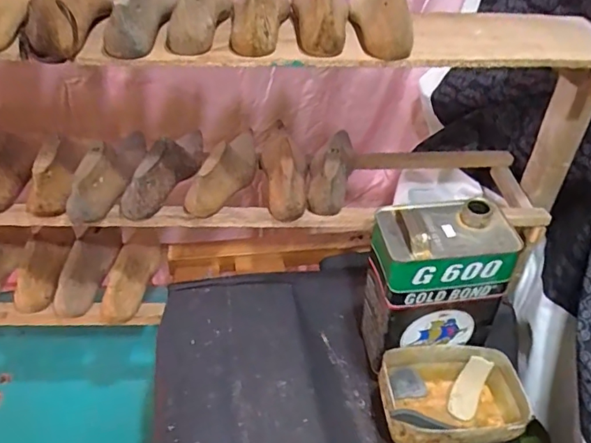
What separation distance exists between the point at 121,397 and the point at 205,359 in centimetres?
36.7

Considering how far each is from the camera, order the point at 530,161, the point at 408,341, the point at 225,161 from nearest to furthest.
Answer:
1. the point at 408,341
2. the point at 225,161
3. the point at 530,161

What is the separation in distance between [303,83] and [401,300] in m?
0.601

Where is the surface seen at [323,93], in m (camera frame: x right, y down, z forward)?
(0.064, -0.294, 1.173)

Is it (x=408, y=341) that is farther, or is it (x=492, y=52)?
(x=408, y=341)

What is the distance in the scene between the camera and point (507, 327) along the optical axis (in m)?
0.900

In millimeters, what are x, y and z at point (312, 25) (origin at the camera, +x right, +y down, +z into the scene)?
(20, -232, 606)

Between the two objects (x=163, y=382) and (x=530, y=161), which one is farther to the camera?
(x=530, y=161)

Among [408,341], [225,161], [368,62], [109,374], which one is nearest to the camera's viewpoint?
[368,62]

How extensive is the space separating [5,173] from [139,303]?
0.285 metres

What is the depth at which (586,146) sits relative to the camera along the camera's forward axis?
0.784m

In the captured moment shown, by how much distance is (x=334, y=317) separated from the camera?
0.849m

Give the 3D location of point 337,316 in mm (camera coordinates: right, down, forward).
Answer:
(71, 161, 851)

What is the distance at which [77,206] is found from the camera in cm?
69.6

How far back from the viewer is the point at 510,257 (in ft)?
2.030

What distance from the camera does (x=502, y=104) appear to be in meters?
0.955

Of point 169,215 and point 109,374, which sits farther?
point 109,374

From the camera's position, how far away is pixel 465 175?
42.62 inches

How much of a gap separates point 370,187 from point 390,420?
79.5 centimetres

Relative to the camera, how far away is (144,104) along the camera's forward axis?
3.676ft

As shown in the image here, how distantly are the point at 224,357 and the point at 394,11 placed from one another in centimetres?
52.5

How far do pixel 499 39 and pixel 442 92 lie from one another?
0.422 meters

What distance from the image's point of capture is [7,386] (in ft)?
3.379
